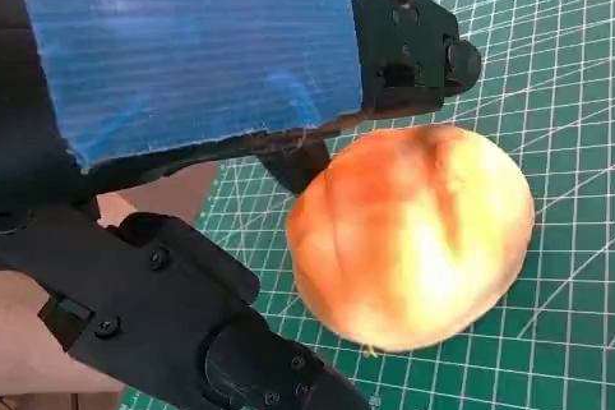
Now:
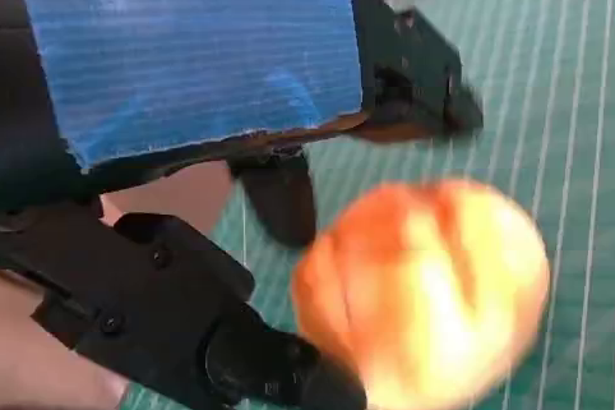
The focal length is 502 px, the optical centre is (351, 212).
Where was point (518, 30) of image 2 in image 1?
out of view
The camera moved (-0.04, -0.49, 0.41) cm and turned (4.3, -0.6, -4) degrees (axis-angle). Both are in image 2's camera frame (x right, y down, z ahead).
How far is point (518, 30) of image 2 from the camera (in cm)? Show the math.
Match in image 1: out of view, so can't triangulate
Estimated depth ≈ 24.5 cm
